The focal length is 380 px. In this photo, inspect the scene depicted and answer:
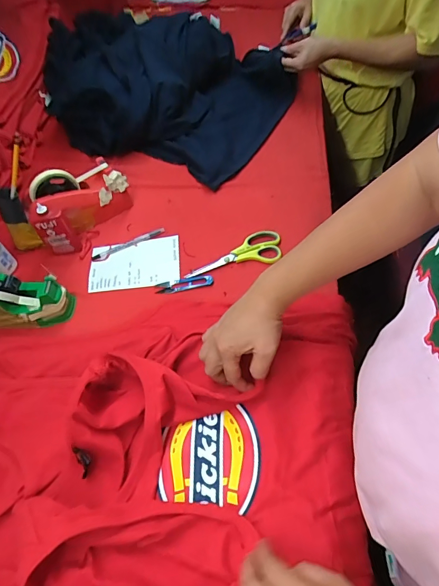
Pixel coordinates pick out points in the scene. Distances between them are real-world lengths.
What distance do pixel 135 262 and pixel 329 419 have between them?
1.429 feet

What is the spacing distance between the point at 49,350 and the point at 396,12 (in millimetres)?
998

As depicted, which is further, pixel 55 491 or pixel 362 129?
pixel 362 129

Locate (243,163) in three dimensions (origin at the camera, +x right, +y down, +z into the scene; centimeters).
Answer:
(5.3, -28.8, 86.2)

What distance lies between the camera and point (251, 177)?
825 millimetres

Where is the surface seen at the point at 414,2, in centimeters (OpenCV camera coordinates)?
(40.5, -60.1, 79.7)

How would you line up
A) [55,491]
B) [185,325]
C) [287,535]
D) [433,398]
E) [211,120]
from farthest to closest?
[211,120] > [185,325] > [55,491] > [287,535] > [433,398]

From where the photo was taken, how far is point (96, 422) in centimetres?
50.1

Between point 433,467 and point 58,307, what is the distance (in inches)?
22.70

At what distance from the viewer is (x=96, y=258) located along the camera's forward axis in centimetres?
73.5

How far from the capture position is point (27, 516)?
445mm

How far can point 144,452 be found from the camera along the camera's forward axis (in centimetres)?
50.6

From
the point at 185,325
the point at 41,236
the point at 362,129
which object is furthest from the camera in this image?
the point at 362,129

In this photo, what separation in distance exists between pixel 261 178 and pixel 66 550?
0.716 meters

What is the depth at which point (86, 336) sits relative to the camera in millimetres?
634

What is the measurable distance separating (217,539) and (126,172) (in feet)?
2.315

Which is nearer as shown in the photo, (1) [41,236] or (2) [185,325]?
(2) [185,325]

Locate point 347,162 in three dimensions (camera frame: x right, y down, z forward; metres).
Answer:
(0.393, -0.399, 1.175)

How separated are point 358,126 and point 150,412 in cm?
95.2

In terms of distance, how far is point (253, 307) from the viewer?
49.0 cm

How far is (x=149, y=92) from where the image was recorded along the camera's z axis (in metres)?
0.892

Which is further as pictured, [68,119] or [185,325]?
[68,119]

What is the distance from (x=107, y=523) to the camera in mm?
451
